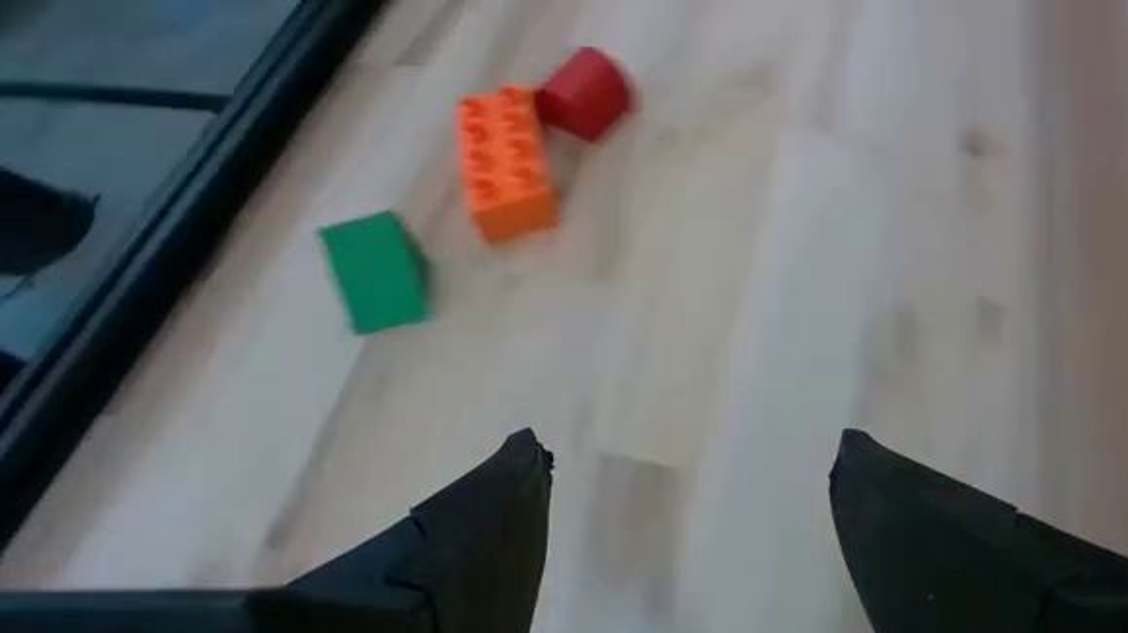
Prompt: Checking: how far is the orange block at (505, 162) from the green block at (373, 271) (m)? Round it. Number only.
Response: 0.06

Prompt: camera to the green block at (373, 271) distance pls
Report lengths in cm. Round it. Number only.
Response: 23

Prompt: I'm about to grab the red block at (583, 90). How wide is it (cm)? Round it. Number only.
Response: 4

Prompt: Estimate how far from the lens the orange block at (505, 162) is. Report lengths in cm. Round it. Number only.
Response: 24

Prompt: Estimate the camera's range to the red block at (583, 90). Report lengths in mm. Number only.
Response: 259

